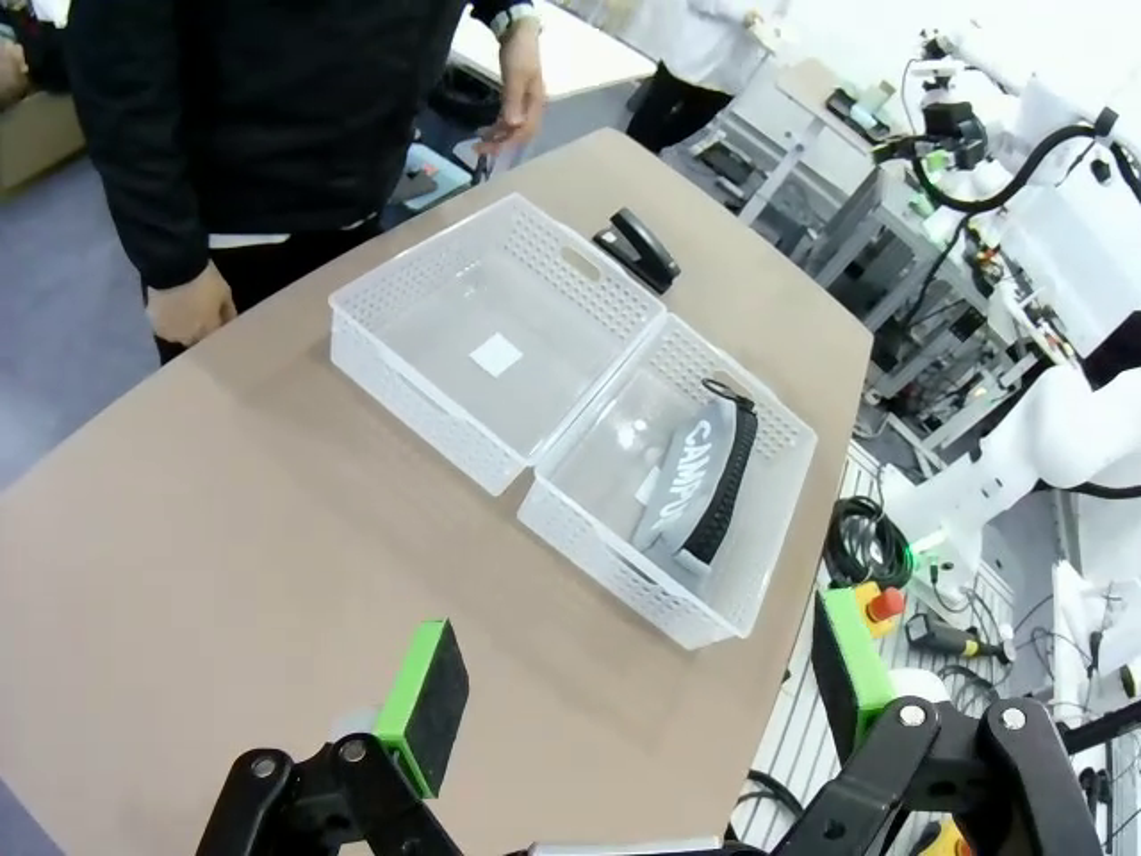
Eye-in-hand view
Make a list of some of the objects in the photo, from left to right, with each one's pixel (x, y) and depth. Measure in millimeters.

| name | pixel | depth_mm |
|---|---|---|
| white plastic basket | [487, 336] | 638 |
| white plastic basket | [587, 494] | 582 |
| black coiled cable | [779, 790] | 630 |
| black coiled cable | [861, 544] | 905 |
| red emergency stop button | [890, 603] | 746 |

